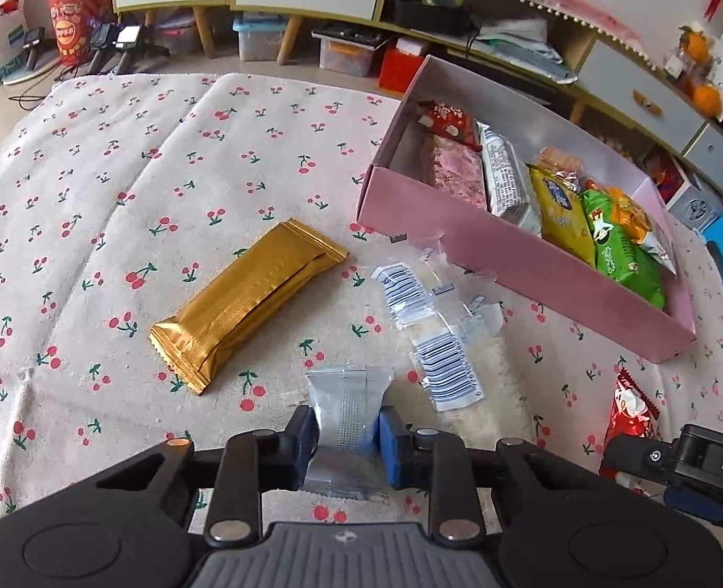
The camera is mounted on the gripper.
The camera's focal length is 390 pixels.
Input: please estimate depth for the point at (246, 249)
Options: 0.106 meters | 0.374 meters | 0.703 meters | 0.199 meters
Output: 0.199 meters
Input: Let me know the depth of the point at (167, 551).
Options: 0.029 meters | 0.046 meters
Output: 0.046 meters
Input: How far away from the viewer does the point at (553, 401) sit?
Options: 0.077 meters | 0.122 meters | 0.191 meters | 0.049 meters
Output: 0.191 meters
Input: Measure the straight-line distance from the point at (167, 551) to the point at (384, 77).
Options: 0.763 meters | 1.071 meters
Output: 1.071 meters
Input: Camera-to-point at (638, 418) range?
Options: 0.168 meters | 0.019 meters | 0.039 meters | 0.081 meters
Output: 0.168 meters
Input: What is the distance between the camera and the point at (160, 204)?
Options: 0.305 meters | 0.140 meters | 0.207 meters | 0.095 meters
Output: 0.207 meters
